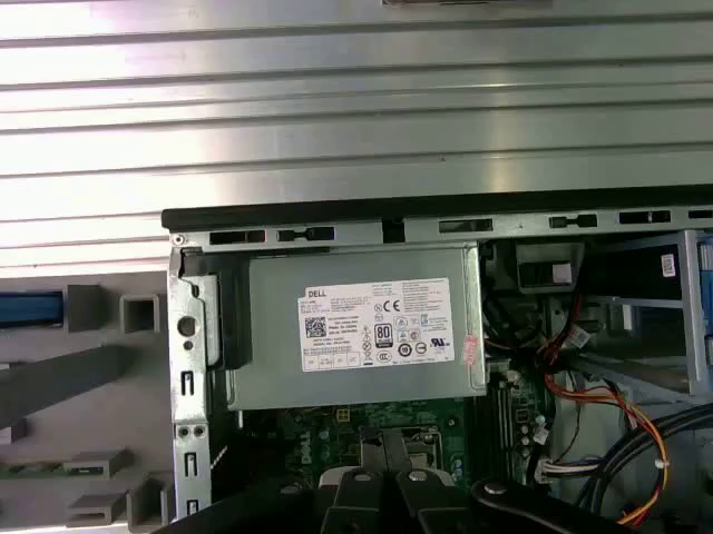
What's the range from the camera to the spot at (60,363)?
0.296 meters

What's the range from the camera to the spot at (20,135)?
0.381 meters

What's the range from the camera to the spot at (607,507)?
0.374 meters

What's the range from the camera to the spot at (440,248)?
0.224 meters

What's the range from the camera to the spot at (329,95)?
0.388 meters

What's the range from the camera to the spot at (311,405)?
0.221 meters

